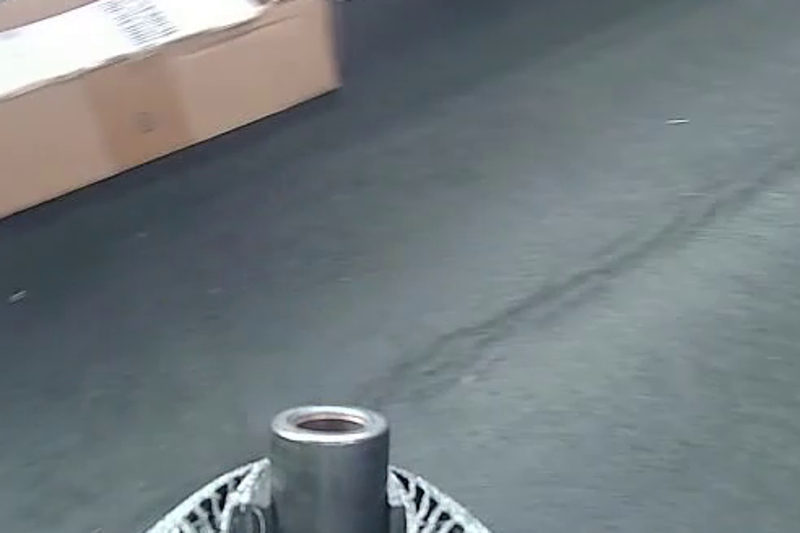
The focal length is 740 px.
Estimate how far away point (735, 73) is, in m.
0.345
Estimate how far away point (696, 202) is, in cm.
29.3
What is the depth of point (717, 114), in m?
0.328
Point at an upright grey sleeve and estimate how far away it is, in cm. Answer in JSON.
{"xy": [326, 517], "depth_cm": 11.5}
